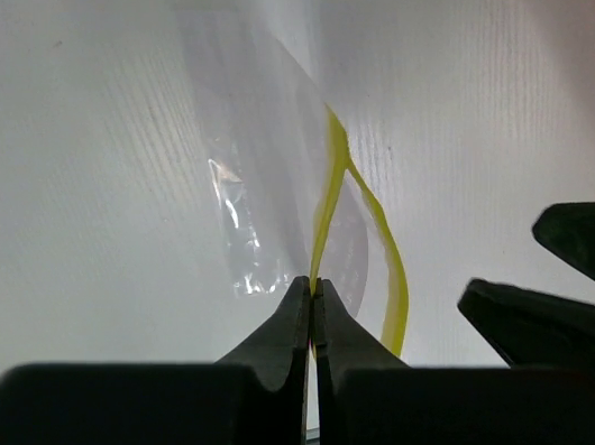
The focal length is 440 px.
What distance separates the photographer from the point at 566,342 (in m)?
0.09

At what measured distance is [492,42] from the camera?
223mm

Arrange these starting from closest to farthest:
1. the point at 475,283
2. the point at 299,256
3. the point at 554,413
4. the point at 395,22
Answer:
1. the point at 554,413
2. the point at 475,283
3. the point at 395,22
4. the point at 299,256

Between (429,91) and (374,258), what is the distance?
105 mm

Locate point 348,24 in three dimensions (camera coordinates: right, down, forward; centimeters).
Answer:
(2.5, -9.7, 21.5)

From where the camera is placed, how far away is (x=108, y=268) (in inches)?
10.33

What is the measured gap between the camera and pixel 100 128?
0.745 ft

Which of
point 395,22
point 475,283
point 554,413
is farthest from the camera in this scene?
point 395,22

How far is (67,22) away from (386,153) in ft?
0.55

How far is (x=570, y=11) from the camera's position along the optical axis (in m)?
0.22

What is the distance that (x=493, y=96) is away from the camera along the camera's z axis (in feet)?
0.77

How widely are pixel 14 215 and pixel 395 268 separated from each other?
22.2cm

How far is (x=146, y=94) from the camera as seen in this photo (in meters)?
0.22

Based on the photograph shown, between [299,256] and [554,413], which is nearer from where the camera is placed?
[554,413]

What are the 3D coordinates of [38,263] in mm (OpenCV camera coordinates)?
(-148, 24, 257)

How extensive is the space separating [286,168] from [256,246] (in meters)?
0.05

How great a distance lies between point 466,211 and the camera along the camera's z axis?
0.27 metres

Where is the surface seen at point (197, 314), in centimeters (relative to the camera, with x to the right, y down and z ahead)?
(-6.4, 5.9, 28.2)

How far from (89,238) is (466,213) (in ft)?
0.73

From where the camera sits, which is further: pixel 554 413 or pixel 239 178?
pixel 239 178

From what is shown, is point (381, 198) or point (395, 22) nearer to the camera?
point (395, 22)

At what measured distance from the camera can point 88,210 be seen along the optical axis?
0.25 meters

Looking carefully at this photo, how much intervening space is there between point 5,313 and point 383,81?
259 millimetres
